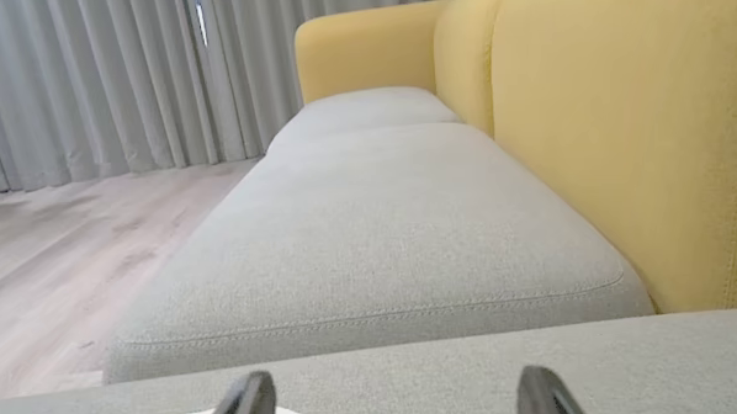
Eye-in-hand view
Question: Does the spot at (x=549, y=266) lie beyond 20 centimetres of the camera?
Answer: yes

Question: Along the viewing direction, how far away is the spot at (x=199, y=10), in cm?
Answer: Around 357.2 centimetres.

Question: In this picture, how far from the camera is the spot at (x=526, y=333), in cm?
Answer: Its depth is about 41.4 centimetres.

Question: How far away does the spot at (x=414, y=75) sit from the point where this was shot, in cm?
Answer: Its depth is about 273.5 centimetres.

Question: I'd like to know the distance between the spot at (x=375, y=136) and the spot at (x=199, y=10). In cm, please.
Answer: Around 251.6 centimetres.

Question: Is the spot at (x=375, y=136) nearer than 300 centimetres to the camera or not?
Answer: yes

